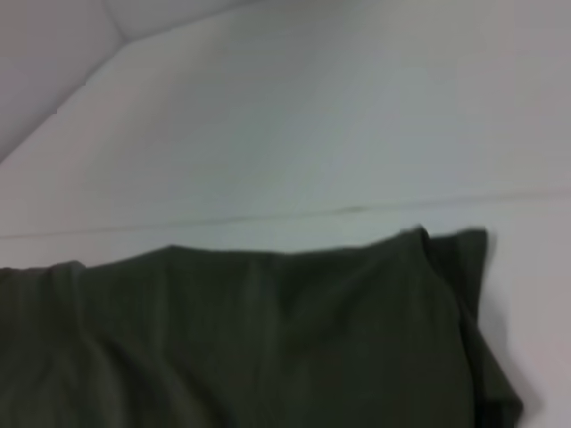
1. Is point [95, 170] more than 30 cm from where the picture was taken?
Yes.
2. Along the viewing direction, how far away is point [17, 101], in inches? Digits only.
37.9
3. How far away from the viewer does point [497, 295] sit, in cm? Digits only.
32.0
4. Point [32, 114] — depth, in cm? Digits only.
98.8
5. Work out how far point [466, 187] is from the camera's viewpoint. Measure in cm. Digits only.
40.1
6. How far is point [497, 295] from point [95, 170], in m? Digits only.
0.561
